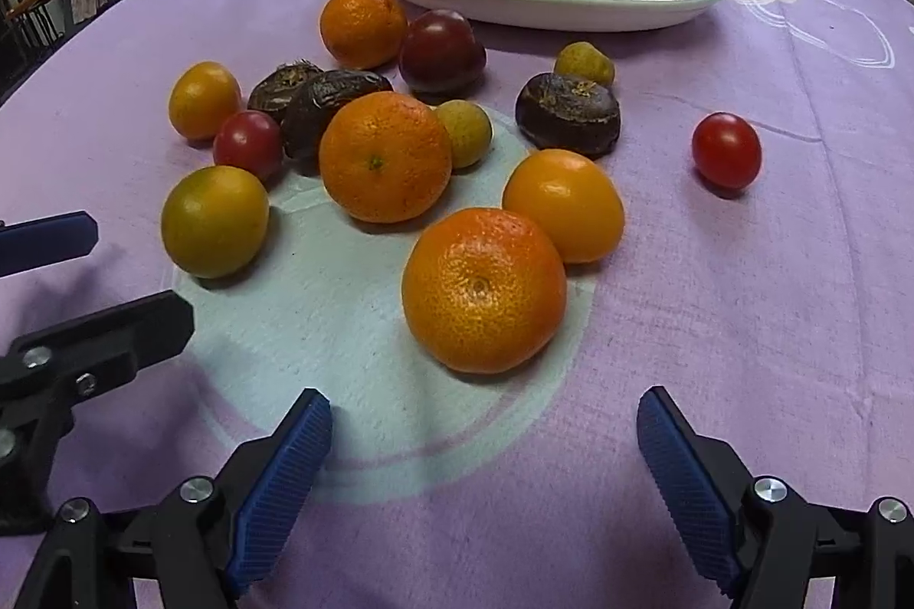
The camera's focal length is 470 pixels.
Suppose the picture is reflected across a vertical line. Would the red tomato at pixel <728, 154> then sit to the left or right of the big orange at pixel <485, 289>?
=> Left.
From the camera's view, the space between the red tomato at pixel <728, 154> and the big orange at pixel <485, 289> lies on which side of the red tomato at pixel <728, 154>, right or left?
=> Left.
